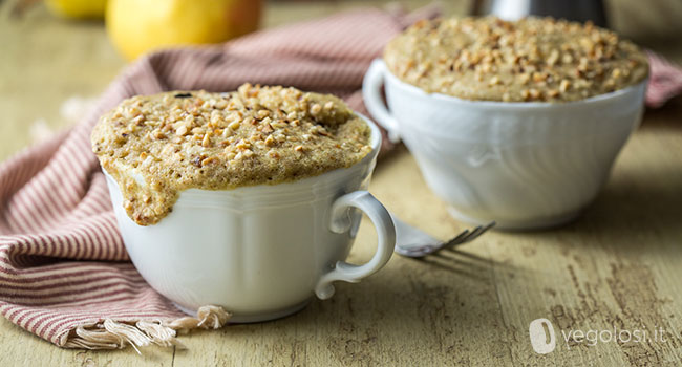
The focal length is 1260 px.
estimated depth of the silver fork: 50.8 cm
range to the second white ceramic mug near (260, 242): 42.2 cm
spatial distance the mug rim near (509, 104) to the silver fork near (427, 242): 6.6 cm
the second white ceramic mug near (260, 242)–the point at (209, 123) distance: 4.8 cm
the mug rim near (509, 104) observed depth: 48.8 cm
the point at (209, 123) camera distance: 43.9 cm
